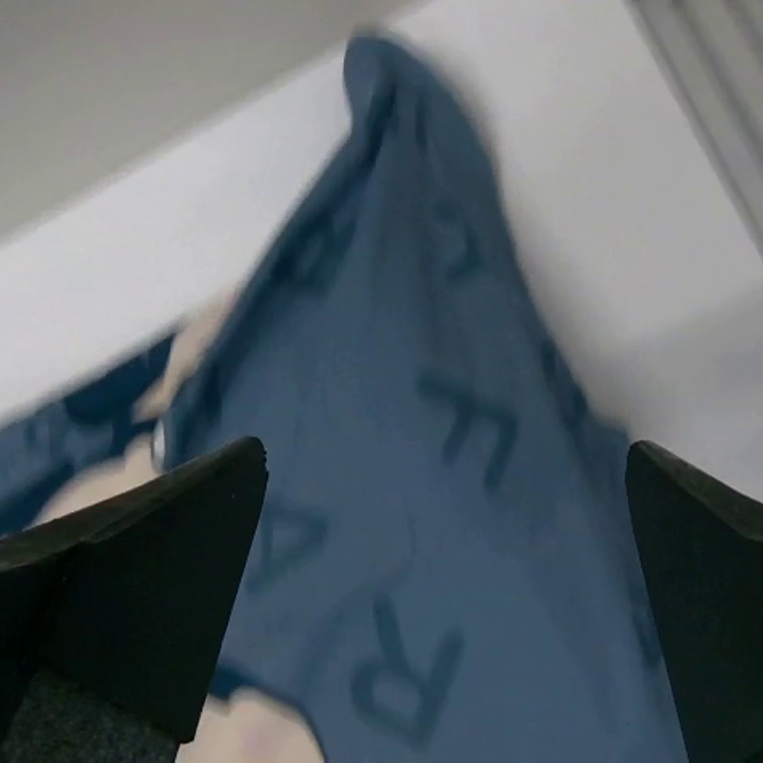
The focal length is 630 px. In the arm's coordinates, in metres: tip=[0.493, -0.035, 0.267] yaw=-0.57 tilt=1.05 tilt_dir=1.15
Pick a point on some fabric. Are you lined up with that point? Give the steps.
Fabric: at (394, 649)
Going straight down, the gripper lands at: (560, 466)
Error right in the image ≈ -0.072 m
Error up in the image ≈ -0.090 m
Image right, in the arm's axes = (cos(yaw), sin(yaw)) = (cos(-0.57), sin(-0.57)) = (0.842, -0.540)
Image up, in the arm's axes = (-sin(yaw), cos(yaw)) = (0.540, 0.842)
Move = error right × image right + error up × image up = -0.072 × (0.842, -0.540) + (-0.090) × (0.540, 0.842) = (-0.109, -0.037) m
Goal = tip + move = (0.493, -0.035) + (-0.109, -0.037) = (0.384, -0.072) m
Distance to move = √((-0.109)² + (-0.037)²) = 0.115 m
Lined up (within 0.02 m)? 0.115 ≥ 0.02, so no
